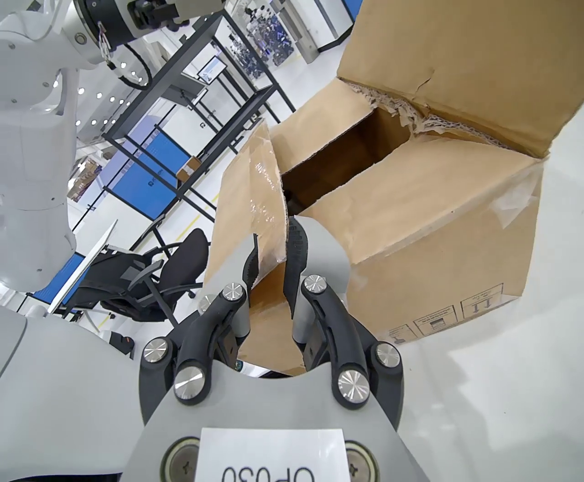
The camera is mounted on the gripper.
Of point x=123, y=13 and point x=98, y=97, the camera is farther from point x=98, y=97.
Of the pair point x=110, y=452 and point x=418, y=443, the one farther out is point x=110, y=452.
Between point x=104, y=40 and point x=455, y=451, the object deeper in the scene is point x=104, y=40.
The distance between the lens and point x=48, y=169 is 284 mm.
